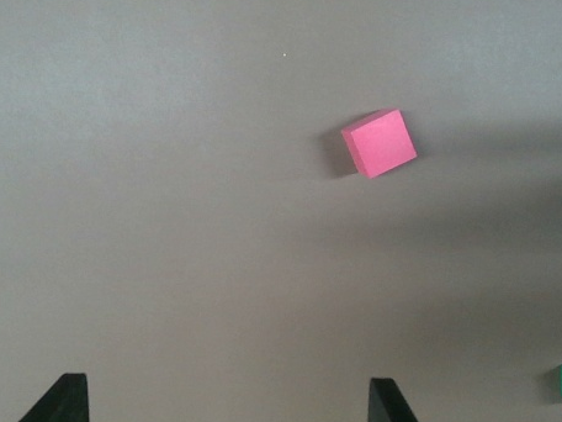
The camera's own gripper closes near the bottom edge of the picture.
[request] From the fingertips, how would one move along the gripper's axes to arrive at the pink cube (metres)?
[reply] right: 0.146 m; up: 0.119 m; forward: 0.386 m
